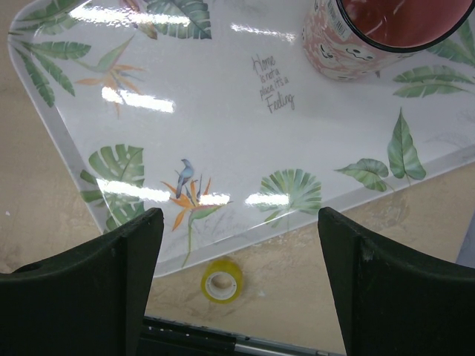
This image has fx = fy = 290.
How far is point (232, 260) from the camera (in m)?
0.342
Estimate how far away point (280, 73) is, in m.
0.290
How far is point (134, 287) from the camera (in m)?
0.111
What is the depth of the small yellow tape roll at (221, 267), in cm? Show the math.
True size ≈ 4.7 cm
Opposite edges: (201, 281), (243, 281)
Size in the image = 243 − 201 = 42 px
Depth = focal length × true size ÷ size in the image = 290 × 4.7 ÷ 42 = 32.5 cm
